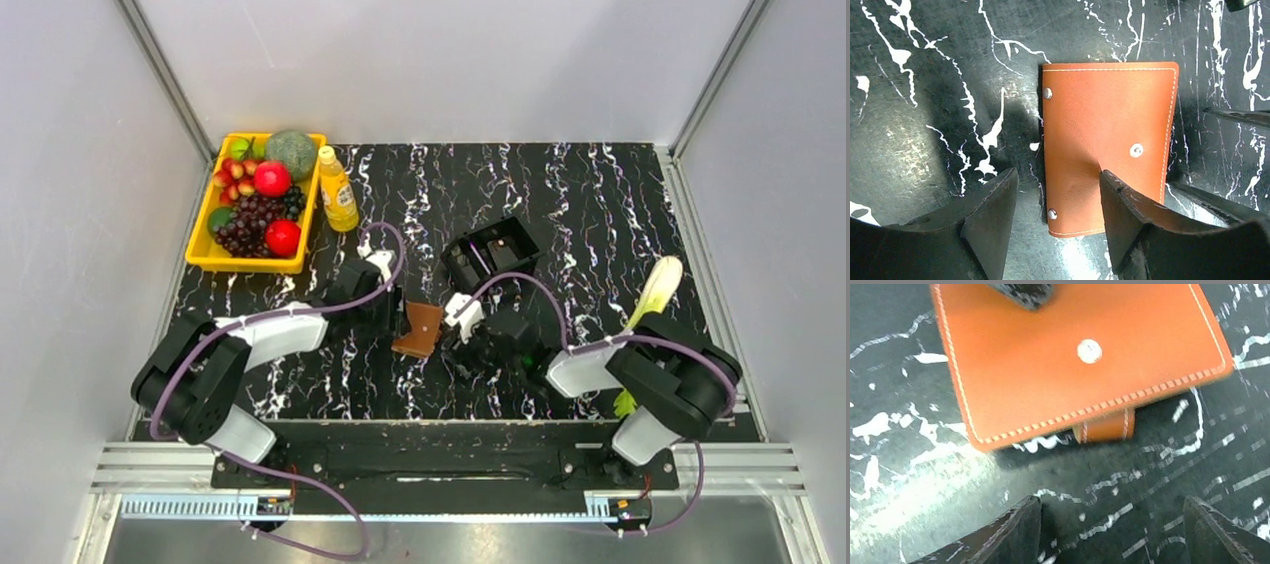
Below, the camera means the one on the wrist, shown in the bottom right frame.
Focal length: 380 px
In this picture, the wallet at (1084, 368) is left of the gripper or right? left
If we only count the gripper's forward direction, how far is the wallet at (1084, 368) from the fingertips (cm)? 3.8 cm
